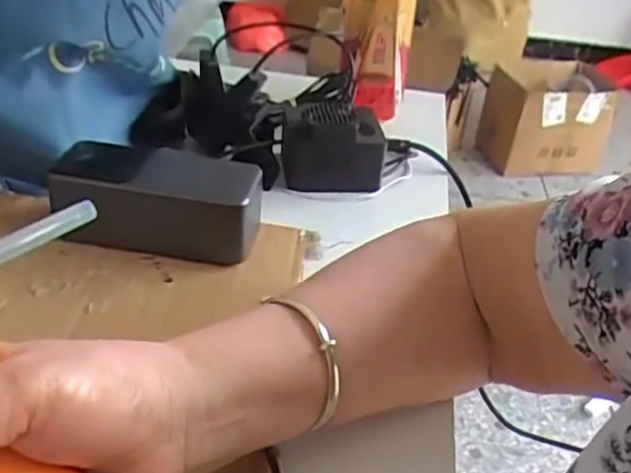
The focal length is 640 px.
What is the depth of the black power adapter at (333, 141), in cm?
51.1
